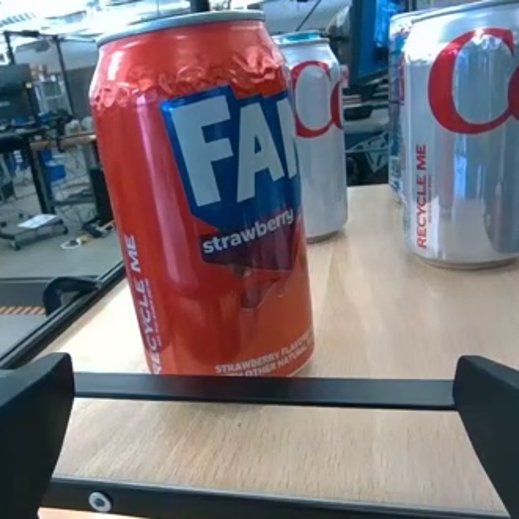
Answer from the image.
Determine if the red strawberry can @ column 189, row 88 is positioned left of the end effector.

Yes

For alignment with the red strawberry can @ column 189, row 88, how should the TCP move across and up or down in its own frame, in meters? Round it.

The gripper should go 0.02m to the left and 0.06m up.

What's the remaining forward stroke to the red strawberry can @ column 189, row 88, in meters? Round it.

0.08m more.

